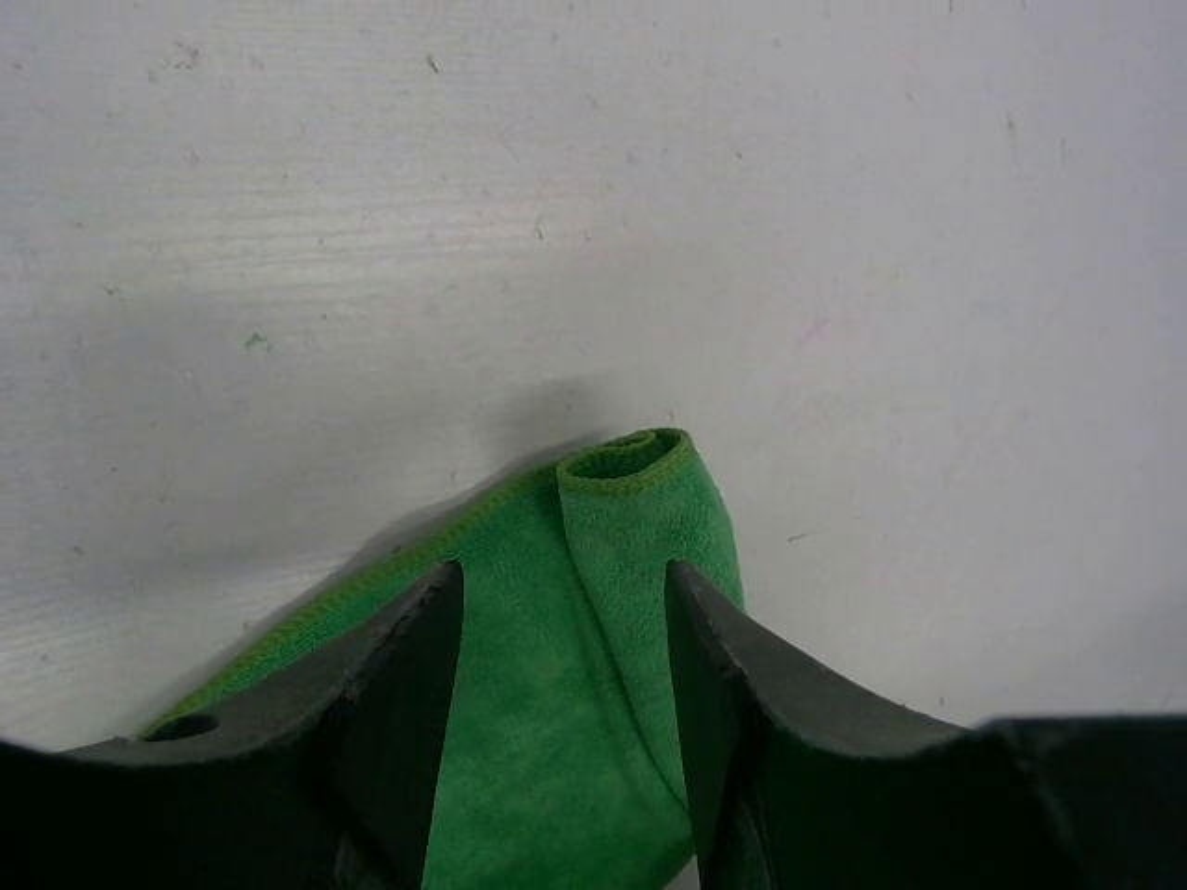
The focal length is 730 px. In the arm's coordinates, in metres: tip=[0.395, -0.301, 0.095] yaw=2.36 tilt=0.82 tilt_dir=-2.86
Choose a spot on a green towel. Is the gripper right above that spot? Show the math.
Green towel: pixel (562, 779)
Going straight down, the gripper lands at: (452, 496)
Offset right in the image: about 0.033 m
Offset up in the image: about -0.098 m
Image right, in the arm's axes = (cos(yaw), sin(yaw)) = (cos(2.36), sin(2.36)) = (-0.710, 0.704)
Image up, in the arm's axes = (-sin(yaw), cos(yaw)) = (-0.704, -0.710)
Move = offset right * image right + offset up * image up = 0.033 * (-0.710, 0.704) + (-0.098) * (-0.704, -0.710) = (0.046, 0.093) m
Goal = tip + move = (0.395, -0.301) + (0.046, 0.093) = (0.441, -0.208) m
Length of the move = sqrt(0.046^2 + 0.093^2) = 0.104 m
Lined up (within 0.02 m)? 0.104 >= 0.02, so no
